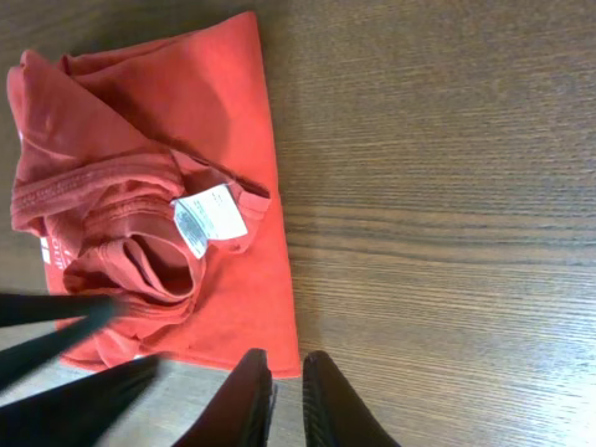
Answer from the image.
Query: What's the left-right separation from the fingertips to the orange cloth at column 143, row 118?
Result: 10.0cm to the left
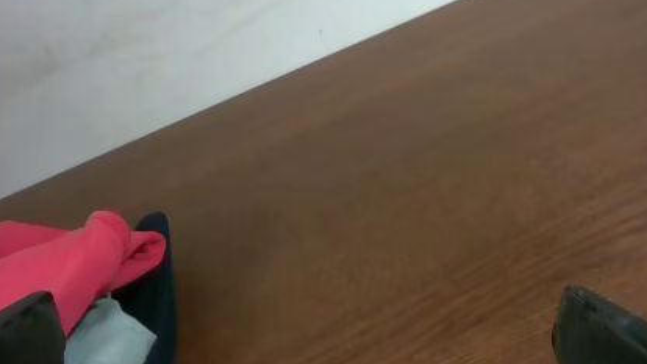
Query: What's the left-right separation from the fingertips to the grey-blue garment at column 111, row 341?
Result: 9.3cm to the left
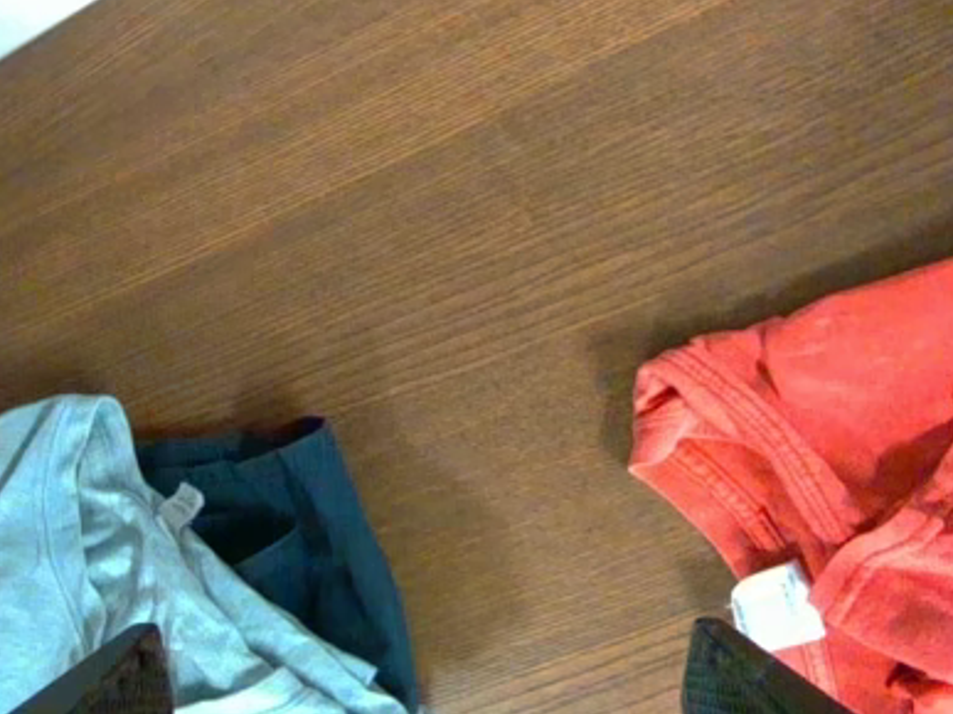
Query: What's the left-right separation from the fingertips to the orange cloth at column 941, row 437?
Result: 20.2cm to the right
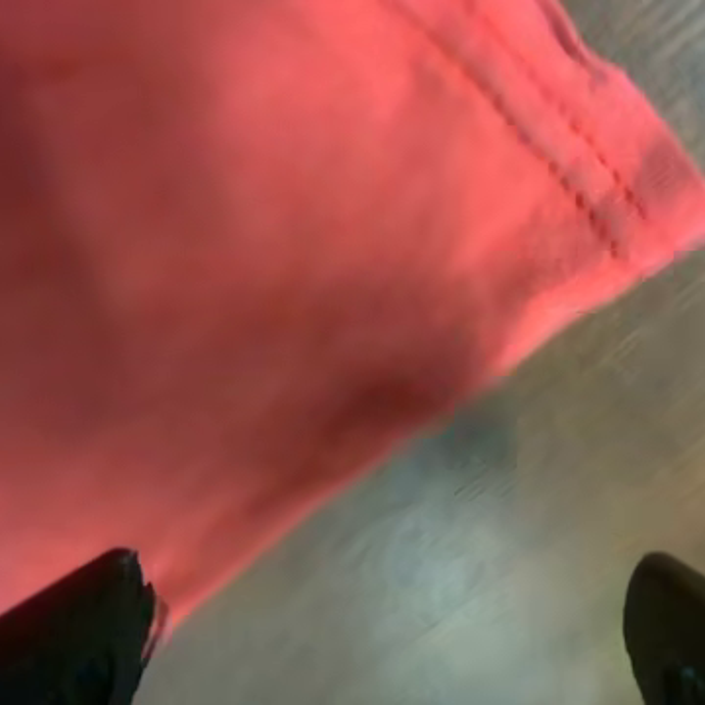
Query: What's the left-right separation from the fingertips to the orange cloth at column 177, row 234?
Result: 3.5cm to the left
